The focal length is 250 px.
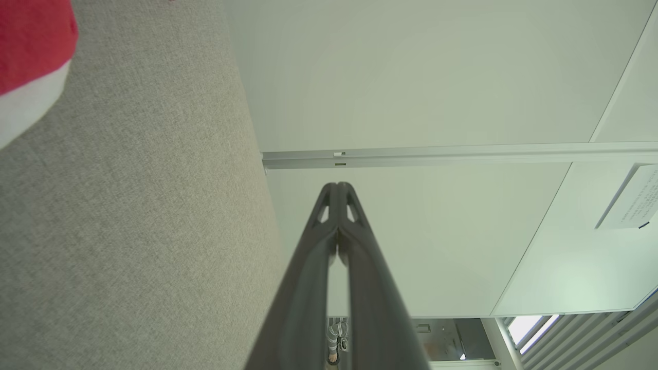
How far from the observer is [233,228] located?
0.980ft

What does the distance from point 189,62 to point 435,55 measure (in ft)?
1.889

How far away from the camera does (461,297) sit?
1125mm

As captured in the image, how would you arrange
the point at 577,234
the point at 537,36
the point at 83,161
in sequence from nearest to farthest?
the point at 83,161
the point at 537,36
the point at 577,234

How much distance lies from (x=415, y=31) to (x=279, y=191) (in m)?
0.615

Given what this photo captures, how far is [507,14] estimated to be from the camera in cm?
54.2

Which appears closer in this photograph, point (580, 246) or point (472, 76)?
point (472, 76)

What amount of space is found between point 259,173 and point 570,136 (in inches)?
33.09

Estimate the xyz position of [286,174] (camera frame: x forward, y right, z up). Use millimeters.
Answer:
(833, -140, 10)

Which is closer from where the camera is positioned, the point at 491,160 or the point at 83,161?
the point at 83,161

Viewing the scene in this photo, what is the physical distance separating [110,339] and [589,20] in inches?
36.83

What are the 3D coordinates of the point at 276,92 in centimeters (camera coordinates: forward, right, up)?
(68.3, -14.2, 23.4)

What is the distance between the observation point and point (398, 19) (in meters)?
0.571

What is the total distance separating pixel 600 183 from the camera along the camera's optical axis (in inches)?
29.55

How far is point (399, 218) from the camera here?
0.901m

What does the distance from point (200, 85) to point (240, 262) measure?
21.2 cm

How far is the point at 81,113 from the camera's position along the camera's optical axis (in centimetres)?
13.3

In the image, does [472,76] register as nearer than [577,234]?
Yes

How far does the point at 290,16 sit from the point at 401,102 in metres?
0.350

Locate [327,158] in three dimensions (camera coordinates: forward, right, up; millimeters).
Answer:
(788, -5, 60)

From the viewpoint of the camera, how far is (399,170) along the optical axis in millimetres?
792

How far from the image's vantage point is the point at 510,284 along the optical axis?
1.047 meters

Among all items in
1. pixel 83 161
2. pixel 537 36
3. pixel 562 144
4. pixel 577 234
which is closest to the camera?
pixel 83 161
